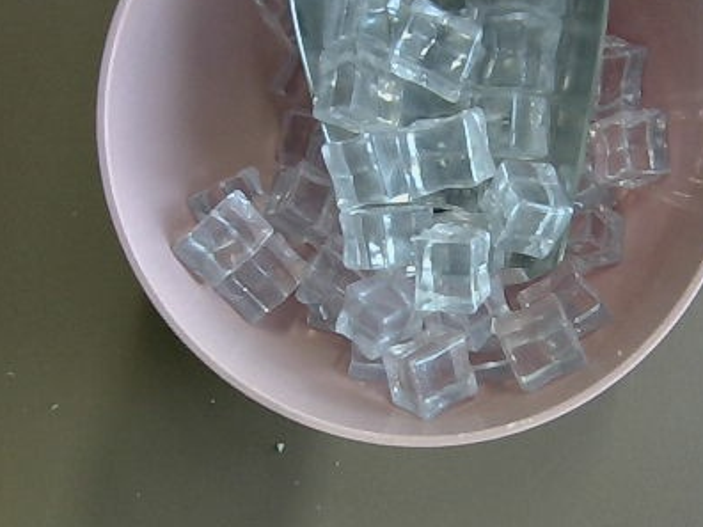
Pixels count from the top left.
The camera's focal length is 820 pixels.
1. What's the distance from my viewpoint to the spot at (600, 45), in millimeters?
Around 245 mm.
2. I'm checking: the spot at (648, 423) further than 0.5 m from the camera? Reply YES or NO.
NO.
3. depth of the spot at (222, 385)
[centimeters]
Around 35.9 cm.
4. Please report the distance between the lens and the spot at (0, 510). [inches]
Around 14.4 in.
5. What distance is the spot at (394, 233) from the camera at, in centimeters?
Around 27.0 cm.
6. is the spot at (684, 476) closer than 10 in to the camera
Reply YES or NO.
NO.
